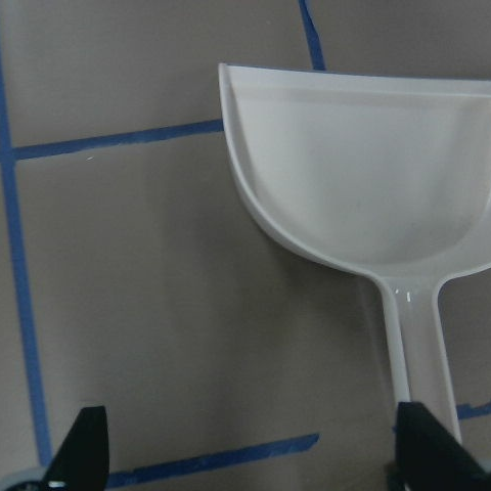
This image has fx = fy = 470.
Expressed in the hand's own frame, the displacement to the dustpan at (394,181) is 12.5 cm to the right, 8.4 cm up and 21.2 cm forward.
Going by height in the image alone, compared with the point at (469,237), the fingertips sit lower.
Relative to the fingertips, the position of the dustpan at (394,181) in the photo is higher.
